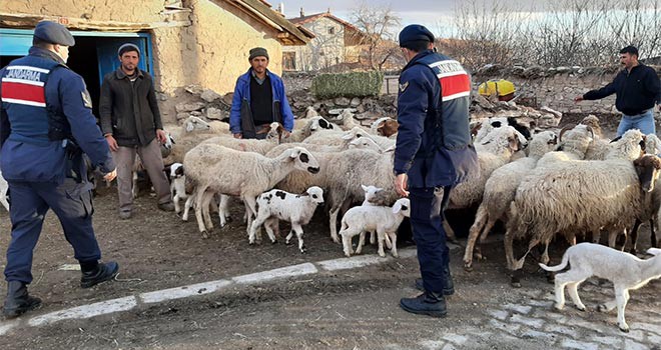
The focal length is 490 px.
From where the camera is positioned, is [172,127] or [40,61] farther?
[172,127]

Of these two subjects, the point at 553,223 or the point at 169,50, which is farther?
the point at 169,50

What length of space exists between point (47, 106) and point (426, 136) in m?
3.05

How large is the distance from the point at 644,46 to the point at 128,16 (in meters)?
17.1

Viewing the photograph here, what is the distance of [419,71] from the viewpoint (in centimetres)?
372

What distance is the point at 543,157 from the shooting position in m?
5.81

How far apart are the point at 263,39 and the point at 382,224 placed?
7361 millimetres

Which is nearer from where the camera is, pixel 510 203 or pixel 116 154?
pixel 510 203

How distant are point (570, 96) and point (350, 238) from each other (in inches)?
497

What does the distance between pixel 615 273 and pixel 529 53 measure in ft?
60.3

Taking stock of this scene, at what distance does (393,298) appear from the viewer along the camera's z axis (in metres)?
4.39

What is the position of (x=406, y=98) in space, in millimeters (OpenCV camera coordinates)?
(579, -587, 3740)

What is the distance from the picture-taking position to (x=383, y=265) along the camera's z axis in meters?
5.14

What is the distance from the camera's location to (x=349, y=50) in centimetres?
4388

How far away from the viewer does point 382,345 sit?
361 cm

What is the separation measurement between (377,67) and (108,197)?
2218cm

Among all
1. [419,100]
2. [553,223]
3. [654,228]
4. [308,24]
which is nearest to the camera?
[419,100]

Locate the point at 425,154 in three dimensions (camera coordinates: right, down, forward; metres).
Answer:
(0.76, -0.16, 3.92)

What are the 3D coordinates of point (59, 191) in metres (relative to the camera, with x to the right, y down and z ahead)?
(-2.27, 0.14, 4.10)

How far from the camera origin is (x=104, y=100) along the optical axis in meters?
6.61

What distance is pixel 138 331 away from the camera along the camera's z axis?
384 centimetres

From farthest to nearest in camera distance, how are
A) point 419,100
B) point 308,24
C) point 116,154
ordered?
point 308,24
point 116,154
point 419,100

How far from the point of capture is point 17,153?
13.0 feet
